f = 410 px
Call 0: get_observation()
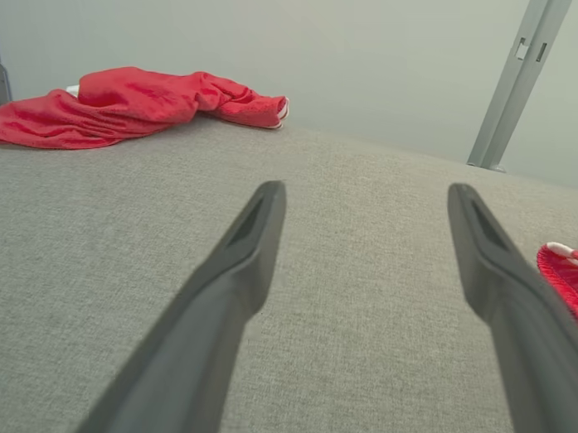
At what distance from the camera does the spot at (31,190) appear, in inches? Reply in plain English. The spot at (31,190) sits about 13 inches away.
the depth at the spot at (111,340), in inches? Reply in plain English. Around 10 inches.
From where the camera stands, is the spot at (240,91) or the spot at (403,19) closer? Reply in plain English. Should be the spot at (240,91).
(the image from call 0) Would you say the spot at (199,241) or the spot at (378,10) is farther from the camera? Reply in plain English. Looks like the spot at (378,10).
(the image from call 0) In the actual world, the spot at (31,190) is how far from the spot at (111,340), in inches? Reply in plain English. I'd say 6 inches.
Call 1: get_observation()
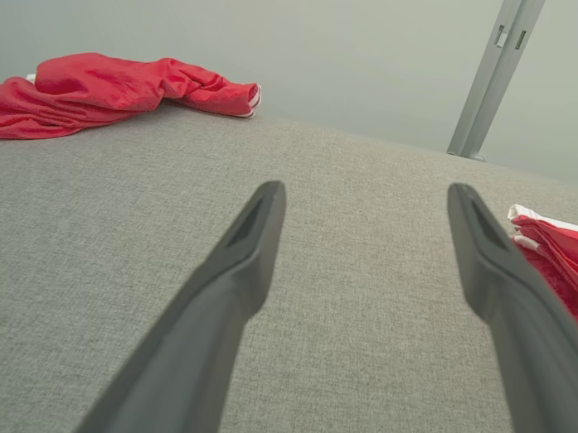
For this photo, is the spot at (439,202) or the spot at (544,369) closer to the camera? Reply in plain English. The spot at (544,369) is in front.
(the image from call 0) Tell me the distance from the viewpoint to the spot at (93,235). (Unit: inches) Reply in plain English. 12 inches.
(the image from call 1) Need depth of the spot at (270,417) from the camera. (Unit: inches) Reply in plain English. The camera is 8 inches from the spot at (270,417).
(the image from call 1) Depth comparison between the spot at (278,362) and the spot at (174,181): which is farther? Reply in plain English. The spot at (174,181) is the farther one.
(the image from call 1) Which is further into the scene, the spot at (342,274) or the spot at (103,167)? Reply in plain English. the spot at (103,167)
